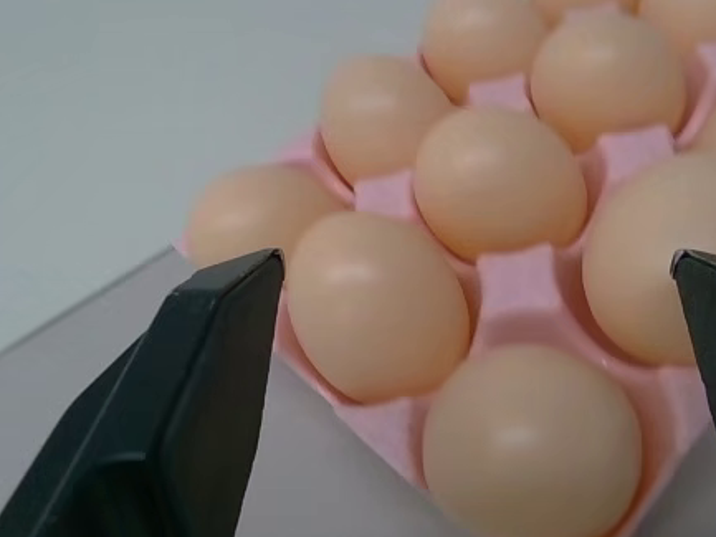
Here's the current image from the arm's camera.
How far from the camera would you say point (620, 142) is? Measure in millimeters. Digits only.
156
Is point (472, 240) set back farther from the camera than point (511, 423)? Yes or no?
yes
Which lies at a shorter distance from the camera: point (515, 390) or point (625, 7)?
point (515, 390)
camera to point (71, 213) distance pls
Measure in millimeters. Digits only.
260
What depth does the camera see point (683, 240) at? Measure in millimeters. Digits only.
124
